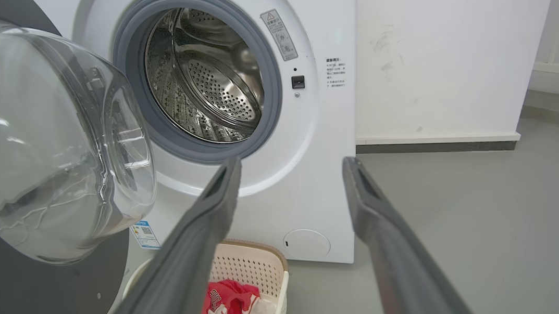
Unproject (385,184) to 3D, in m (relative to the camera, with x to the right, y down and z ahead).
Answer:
(0.387, 0.098, 0.932)

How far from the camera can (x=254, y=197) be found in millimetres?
582

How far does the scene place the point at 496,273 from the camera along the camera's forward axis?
591 mm

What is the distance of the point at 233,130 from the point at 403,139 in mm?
698

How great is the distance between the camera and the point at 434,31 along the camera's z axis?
0.857 metres

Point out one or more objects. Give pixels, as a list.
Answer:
- glass bowl [54,137]

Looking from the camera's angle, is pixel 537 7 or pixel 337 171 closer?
pixel 337 171

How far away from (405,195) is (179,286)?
0.930 m

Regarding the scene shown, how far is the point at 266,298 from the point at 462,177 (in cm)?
79.4

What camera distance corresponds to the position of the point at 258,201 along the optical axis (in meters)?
0.585

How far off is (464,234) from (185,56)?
99.3 cm

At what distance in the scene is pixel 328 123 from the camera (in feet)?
1.505

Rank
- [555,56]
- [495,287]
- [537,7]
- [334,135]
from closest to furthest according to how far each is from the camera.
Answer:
[334,135], [495,287], [537,7], [555,56]

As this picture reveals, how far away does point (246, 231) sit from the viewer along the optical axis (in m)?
0.646

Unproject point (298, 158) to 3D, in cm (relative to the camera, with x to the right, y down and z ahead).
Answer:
(3.7, 0.2, 51.0)

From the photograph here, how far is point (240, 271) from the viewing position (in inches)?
24.58

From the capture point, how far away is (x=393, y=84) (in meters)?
0.966

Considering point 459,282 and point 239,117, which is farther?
point 239,117
